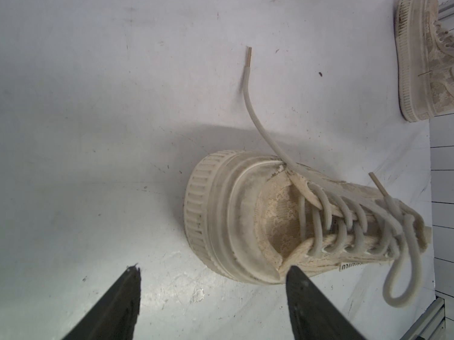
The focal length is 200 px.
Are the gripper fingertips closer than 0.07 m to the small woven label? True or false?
False
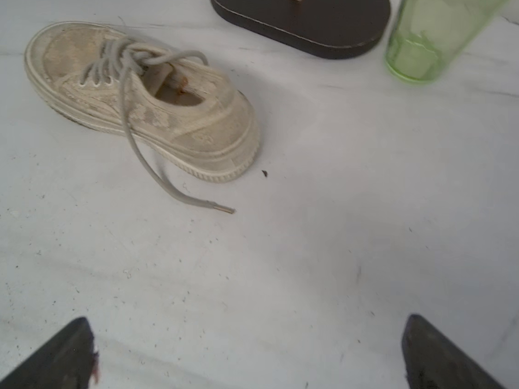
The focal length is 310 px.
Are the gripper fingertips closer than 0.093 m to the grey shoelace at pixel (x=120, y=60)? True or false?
False
